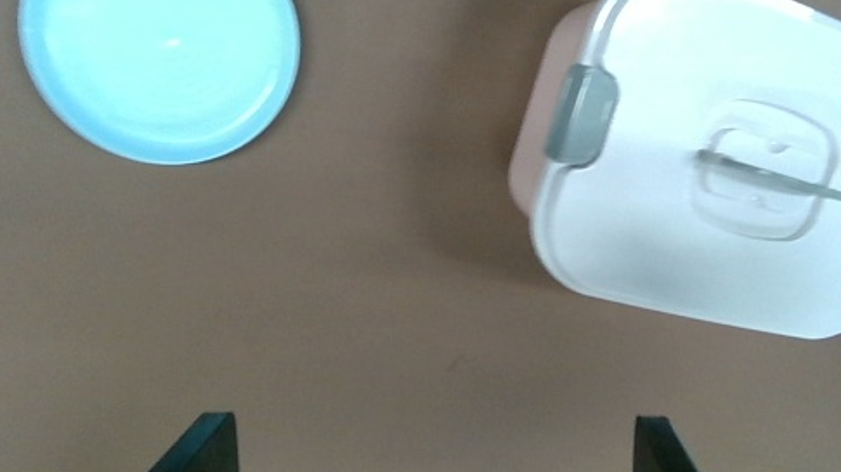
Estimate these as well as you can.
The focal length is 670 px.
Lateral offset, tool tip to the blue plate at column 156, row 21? 8.8 in to the left, approximately.
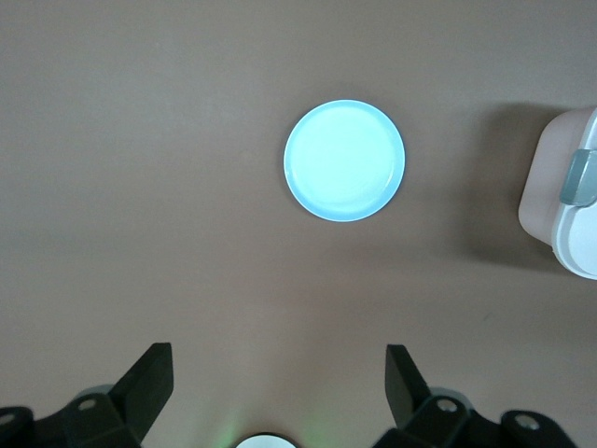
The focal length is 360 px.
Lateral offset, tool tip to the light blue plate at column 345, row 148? 3.1 in to the right, approximately.
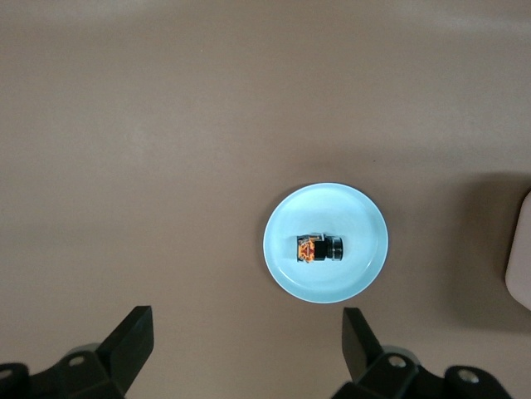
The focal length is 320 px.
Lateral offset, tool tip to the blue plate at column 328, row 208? 4.0 in to the right, approximately.
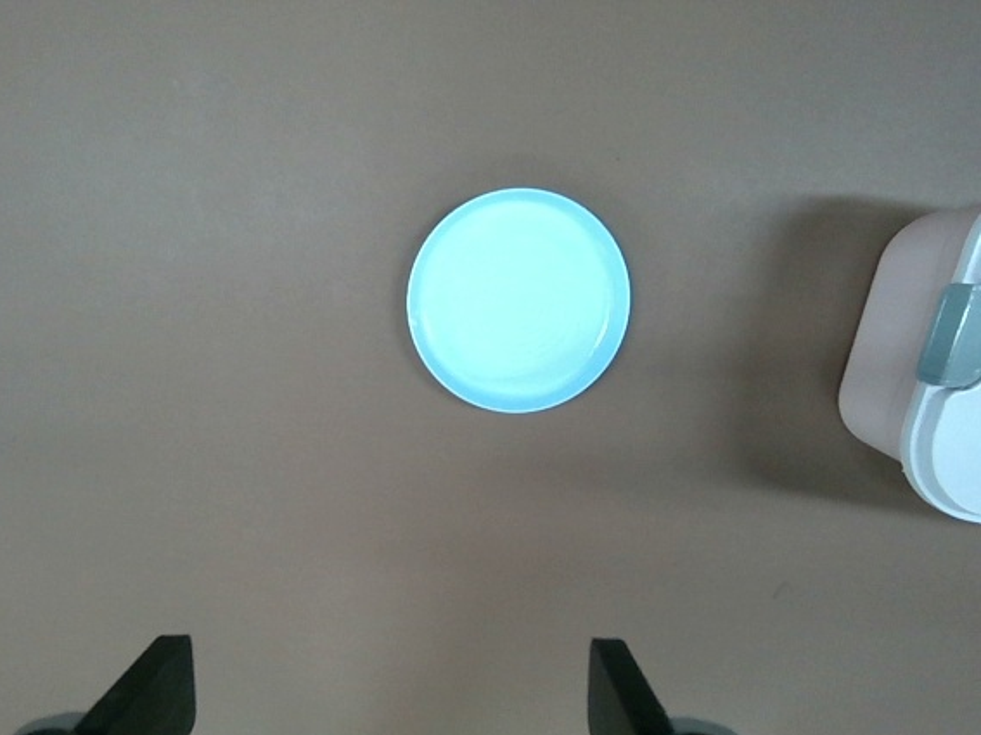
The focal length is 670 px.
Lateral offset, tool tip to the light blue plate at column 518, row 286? 3.2 in to the right, approximately.
